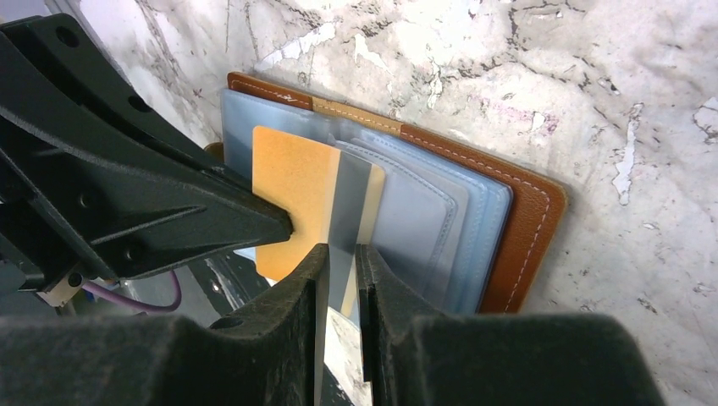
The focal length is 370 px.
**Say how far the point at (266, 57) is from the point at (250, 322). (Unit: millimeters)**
141 mm

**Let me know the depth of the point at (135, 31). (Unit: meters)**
0.29 m

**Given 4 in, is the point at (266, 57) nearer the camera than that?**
nope

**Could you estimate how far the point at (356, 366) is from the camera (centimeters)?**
20 cm

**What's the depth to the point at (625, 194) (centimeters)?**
9 cm

